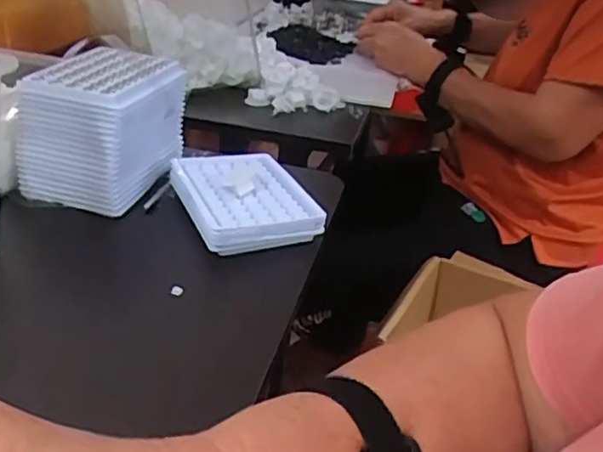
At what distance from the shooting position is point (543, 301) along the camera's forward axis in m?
0.309

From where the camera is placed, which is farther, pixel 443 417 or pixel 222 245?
pixel 222 245

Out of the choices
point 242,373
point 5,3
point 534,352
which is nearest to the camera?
point 534,352

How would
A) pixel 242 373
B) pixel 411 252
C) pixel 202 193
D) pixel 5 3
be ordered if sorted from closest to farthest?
1. pixel 242 373
2. pixel 202 193
3. pixel 5 3
4. pixel 411 252

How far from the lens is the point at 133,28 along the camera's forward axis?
26.84 inches

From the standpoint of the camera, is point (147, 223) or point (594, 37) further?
point (594, 37)

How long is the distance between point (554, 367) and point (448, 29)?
1005mm

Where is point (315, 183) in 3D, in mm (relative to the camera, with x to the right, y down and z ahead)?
(14, -42, 601)

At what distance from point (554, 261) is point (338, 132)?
397mm

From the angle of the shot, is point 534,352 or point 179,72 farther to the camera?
point 179,72

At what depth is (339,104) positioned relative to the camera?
781mm

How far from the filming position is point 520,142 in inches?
31.34

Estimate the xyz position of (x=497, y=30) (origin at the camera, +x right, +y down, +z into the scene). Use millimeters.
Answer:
(369, -371, 1152)

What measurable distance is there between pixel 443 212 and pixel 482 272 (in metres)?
0.173

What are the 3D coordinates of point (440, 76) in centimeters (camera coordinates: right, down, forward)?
(24.5, -26.4, 106.7)

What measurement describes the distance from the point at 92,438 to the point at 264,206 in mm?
319

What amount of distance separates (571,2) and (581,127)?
0.180 m

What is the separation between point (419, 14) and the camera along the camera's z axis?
102.2 cm

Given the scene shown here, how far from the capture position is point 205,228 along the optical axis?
0.458m

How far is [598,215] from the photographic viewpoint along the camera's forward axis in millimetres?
914

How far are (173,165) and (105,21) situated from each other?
312 mm

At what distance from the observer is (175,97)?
503mm

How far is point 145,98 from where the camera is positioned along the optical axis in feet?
1.563
